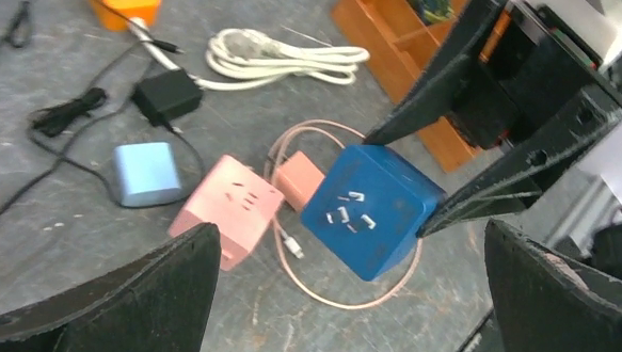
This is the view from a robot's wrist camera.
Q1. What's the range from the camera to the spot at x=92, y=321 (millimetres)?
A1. approx. 81 mm

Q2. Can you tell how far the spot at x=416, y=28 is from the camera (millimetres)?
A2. approx. 615 mm

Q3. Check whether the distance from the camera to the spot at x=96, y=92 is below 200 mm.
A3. no

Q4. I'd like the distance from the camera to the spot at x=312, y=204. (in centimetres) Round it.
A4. approx. 28 cm

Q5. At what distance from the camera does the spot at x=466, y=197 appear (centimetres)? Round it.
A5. approx. 25 cm

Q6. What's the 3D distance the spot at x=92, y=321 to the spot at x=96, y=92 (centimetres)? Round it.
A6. approx. 35 cm

